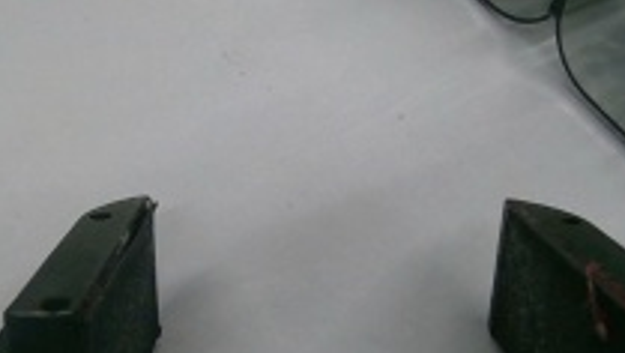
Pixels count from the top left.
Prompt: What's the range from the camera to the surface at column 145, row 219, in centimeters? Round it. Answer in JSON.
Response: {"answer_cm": 9}

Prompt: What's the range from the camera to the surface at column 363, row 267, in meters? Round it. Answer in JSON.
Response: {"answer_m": 0.11}

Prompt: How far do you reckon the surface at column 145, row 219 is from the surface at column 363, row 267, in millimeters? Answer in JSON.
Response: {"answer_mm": 41}

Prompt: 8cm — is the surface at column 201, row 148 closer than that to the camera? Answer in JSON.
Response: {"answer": false}

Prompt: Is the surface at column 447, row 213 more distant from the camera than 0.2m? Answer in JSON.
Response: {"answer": false}

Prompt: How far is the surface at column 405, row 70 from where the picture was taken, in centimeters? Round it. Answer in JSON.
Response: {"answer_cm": 14}

